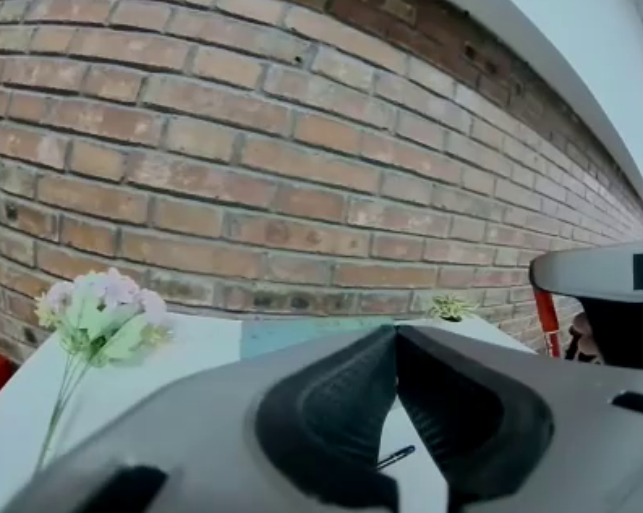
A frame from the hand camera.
Along the camera's viewing axis, point (408, 196) is 17.0 inches out.
Relative to the camera, point (570, 80) sits at a depth of 11.8 inches.
Of point (574, 149) and point (290, 245), the more remote from the camera is point (574, 149).
Taking depth into account, point (574, 149) and point (408, 196) are 29.4 inches apart.
Between point (349, 305) and point (609, 188), the greater distance from the camera belongs to point (609, 188).
Point (208, 102) appears at a camera distance of 12.8 inches.
